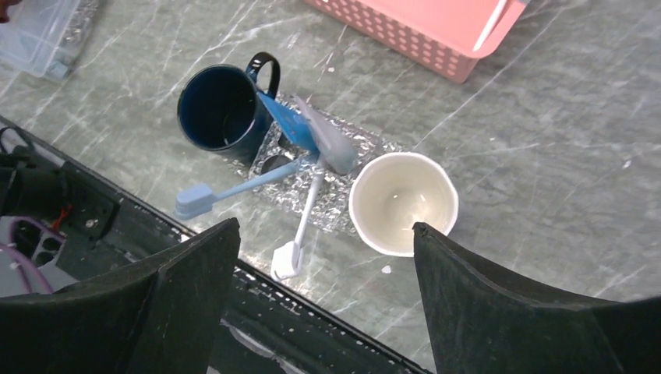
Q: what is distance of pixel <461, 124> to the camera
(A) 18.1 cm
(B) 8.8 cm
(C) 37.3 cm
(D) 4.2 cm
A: (C) 37.3 cm
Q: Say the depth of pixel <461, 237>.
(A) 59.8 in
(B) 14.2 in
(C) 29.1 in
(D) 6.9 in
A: (B) 14.2 in
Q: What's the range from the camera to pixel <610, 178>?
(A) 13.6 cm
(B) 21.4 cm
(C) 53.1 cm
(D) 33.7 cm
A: (D) 33.7 cm
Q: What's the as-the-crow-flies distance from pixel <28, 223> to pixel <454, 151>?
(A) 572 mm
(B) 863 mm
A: (A) 572 mm
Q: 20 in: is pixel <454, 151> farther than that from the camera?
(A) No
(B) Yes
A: (A) No
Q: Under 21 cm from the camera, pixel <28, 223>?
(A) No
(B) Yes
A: (A) No
